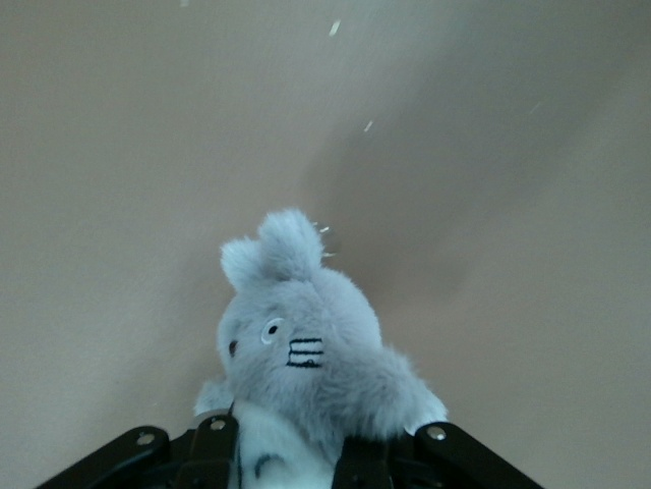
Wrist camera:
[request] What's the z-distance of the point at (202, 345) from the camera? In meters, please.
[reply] Approximately 0.259m.
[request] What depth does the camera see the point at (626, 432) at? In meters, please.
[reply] Depth: 0.286m.
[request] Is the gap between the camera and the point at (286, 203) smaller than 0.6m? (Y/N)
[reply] Y
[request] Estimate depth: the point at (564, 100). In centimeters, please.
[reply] 23.7cm, roughly.
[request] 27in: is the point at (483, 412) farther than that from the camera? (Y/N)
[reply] N
